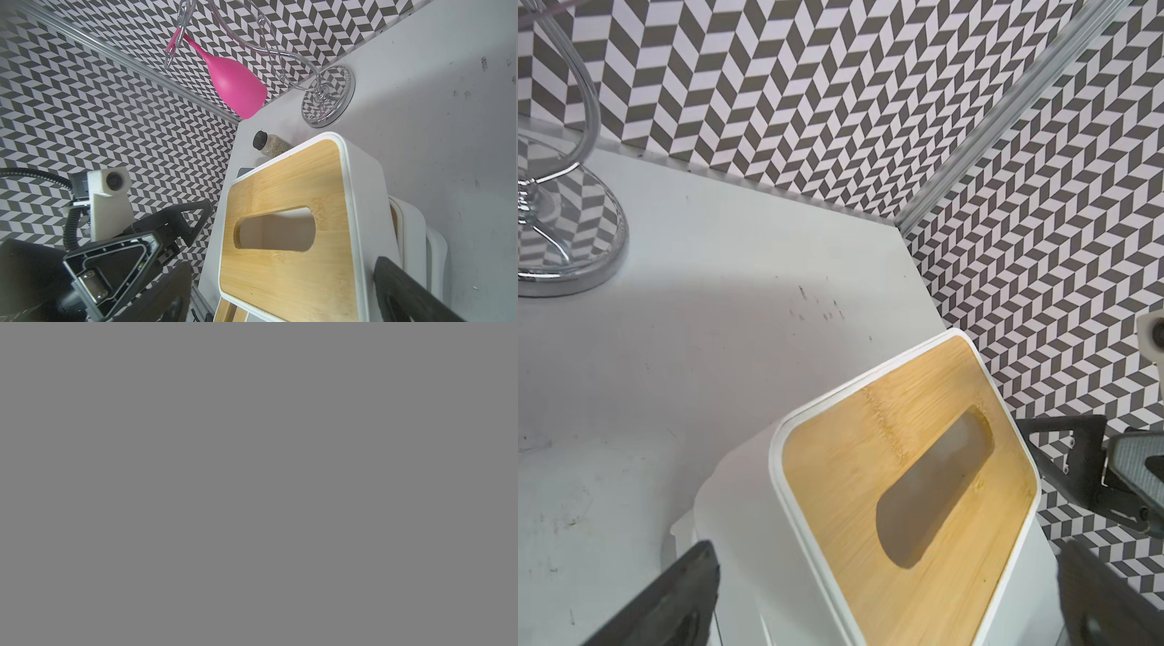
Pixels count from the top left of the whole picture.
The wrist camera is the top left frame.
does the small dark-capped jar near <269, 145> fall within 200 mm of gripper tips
nope

